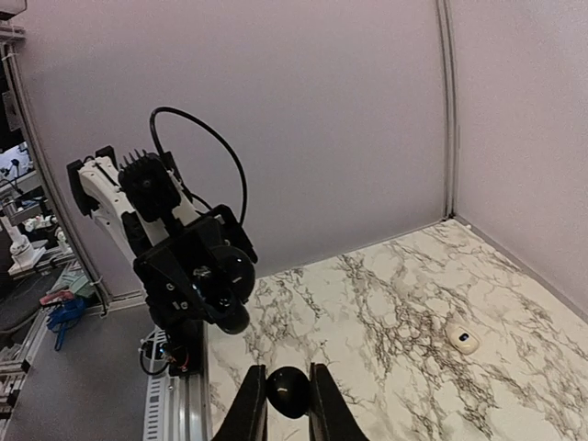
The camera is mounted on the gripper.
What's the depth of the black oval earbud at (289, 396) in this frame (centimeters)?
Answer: 8.4 centimeters
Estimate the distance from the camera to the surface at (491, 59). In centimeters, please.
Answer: 56.0 centimeters
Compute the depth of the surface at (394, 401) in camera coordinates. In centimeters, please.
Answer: 41.1 centimeters
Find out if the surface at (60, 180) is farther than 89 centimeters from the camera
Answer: No
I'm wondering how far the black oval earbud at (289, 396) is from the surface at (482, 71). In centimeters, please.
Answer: 81.2 centimeters
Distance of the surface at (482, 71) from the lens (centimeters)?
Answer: 60.3 centimeters
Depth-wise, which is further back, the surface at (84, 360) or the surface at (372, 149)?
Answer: The surface at (372, 149)
